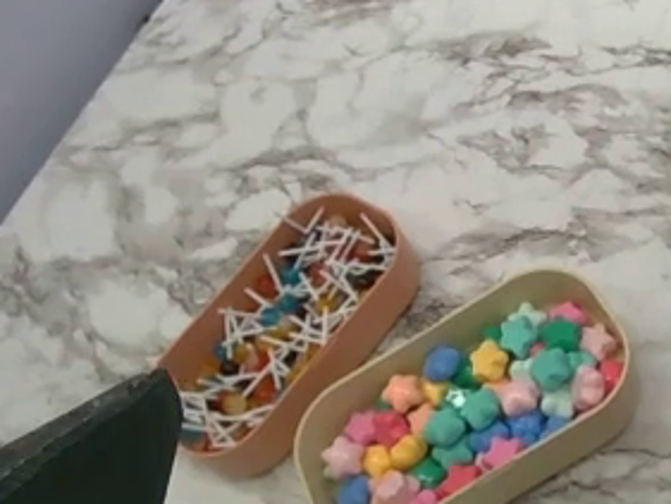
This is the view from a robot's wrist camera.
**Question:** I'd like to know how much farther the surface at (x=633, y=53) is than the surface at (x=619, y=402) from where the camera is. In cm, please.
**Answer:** 17.7 cm

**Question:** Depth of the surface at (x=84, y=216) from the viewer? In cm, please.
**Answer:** 81.3 cm

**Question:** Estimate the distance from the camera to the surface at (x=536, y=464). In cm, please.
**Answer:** 46.7 cm

